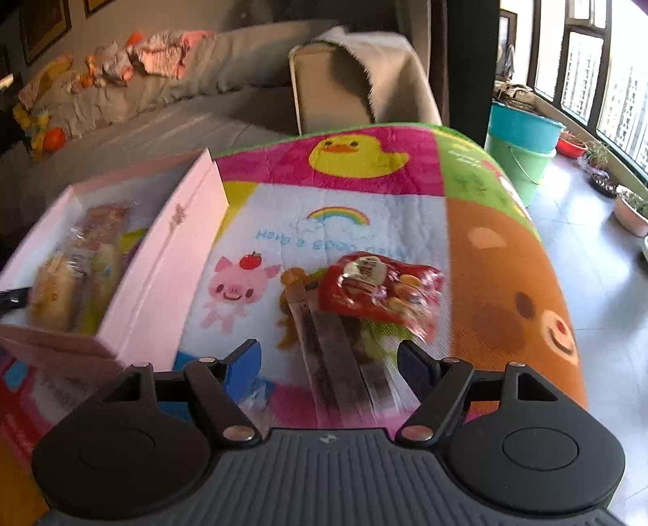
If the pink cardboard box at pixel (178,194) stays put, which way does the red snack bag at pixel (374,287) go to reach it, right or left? Left.
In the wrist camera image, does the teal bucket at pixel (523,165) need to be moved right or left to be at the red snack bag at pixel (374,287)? Left.
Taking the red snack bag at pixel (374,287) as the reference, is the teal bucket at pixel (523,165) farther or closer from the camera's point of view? Farther.
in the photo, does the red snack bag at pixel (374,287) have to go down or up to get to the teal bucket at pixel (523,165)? Up.
